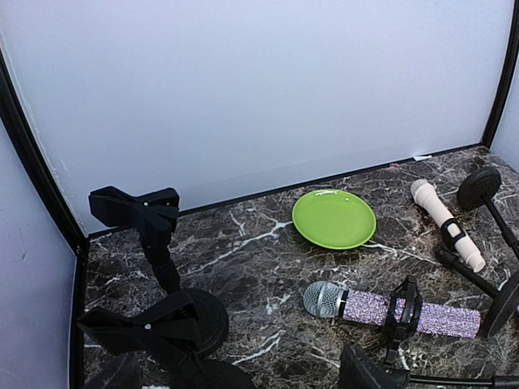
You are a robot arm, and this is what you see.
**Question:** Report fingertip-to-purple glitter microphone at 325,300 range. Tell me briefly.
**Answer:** roughly 29.1 centimetres

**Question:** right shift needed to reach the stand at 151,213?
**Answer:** no

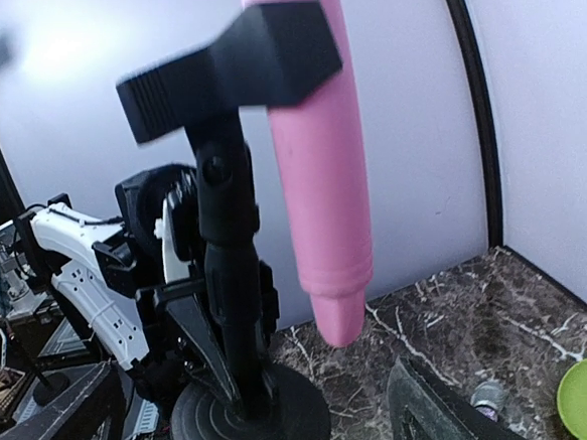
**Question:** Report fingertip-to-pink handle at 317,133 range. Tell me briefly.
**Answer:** roughly 8.0 centimetres

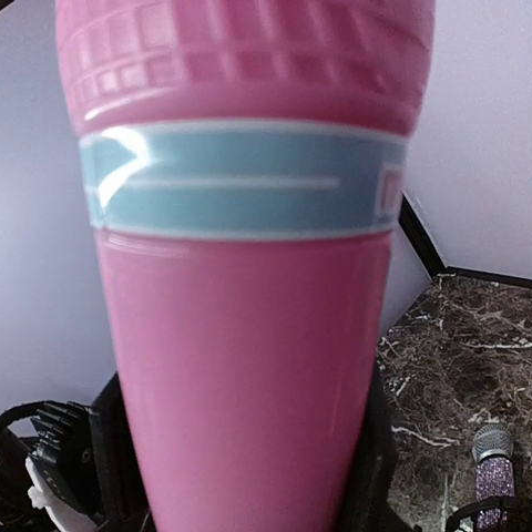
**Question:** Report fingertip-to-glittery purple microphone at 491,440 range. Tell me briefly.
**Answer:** roughly 37.3 centimetres

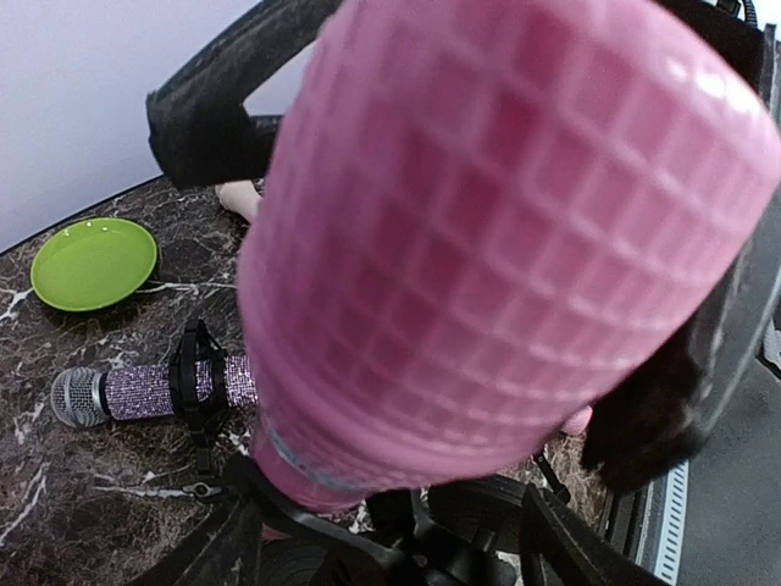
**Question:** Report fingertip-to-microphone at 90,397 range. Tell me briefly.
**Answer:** roughly 27.3 centimetres

